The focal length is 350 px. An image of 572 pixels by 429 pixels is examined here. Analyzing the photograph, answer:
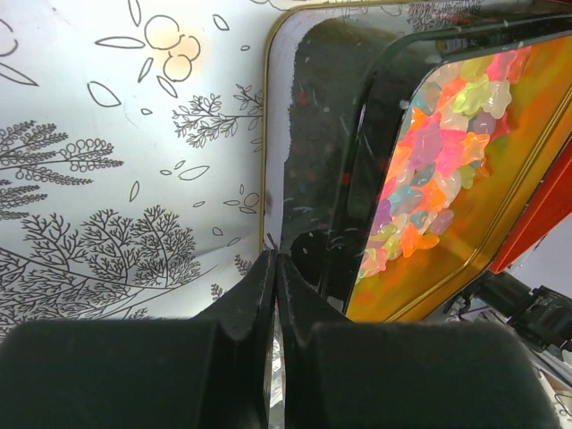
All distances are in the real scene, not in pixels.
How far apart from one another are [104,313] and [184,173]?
2.51 inches

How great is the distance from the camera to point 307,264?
133mm

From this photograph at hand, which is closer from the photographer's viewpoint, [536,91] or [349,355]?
[349,355]

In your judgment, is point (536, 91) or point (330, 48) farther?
point (536, 91)

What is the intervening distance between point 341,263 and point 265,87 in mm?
66

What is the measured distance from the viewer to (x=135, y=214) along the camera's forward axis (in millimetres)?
118

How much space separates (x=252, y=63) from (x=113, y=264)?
8.4 cm

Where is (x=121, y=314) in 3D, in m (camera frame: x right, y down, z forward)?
(-0.063, 0.039, 0.139)

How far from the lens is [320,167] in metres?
0.111

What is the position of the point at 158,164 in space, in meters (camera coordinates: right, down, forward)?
(-0.039, -0.017, 0.113)

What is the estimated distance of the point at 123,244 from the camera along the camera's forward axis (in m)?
0.122

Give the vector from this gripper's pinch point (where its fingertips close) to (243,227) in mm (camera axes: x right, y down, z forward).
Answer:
(-14, -14, 5)

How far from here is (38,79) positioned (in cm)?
8.2

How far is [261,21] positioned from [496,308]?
61.4 cm

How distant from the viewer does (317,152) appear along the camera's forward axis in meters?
0.110

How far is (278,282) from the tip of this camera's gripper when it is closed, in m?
0.041

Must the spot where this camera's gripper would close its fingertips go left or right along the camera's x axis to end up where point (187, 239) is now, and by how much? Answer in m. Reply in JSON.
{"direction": "left", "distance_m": 0.035}

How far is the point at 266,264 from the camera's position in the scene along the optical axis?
0.125m

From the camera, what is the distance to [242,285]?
10.3 centimetres

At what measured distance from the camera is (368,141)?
0.314 ft

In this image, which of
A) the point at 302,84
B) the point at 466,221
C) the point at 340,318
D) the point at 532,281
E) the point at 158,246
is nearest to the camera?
the point at 340,318

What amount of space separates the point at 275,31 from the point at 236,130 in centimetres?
3.4

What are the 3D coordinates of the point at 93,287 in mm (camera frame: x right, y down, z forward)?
(-66, 25, 124)

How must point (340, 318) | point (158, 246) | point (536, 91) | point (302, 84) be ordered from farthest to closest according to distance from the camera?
point (536, 91) > point (158, 246) > point (302, 84) > point (340, 318)

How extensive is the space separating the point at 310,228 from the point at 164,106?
0.203 ft

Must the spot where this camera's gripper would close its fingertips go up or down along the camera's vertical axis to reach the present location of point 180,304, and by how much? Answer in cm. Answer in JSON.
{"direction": "down", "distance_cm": 2.1}

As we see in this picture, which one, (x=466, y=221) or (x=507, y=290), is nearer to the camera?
(x=466, y=221)
